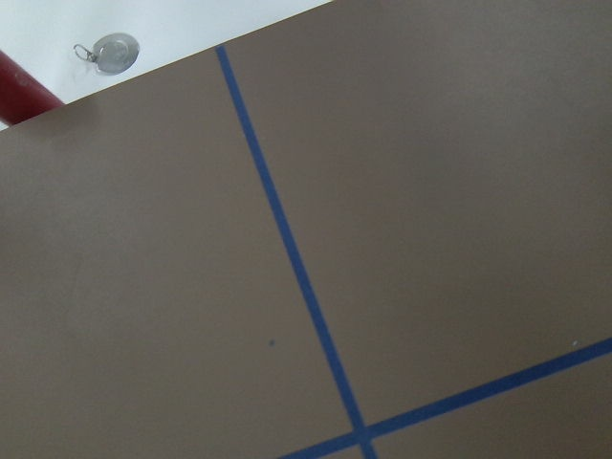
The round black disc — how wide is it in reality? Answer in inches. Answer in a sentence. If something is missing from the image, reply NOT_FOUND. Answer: NOT_FOUND
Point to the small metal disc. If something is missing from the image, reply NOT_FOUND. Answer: x=116, y=54
